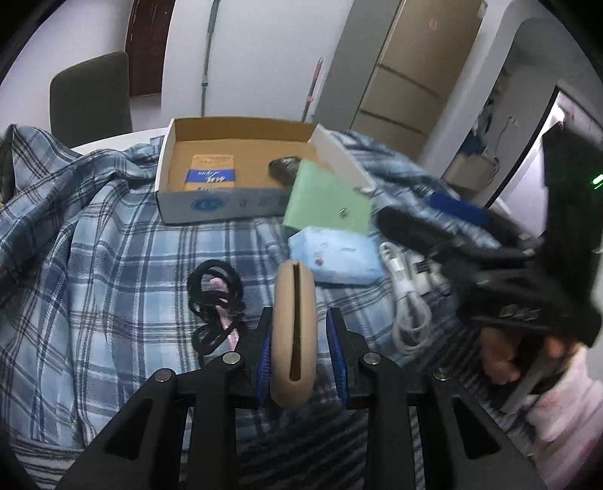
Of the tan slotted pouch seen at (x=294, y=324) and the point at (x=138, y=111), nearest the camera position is the tan slotted pouch seen at (x=294, y=324).
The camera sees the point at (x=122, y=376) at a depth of 100 millimeters.
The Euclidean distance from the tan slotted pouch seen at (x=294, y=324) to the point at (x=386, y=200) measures 286 millimeters.
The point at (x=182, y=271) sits 171 millimeters from the camera.
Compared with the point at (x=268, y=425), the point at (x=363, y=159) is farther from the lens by 253 millimeters.
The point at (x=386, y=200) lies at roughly 324 millimeters from the camera.
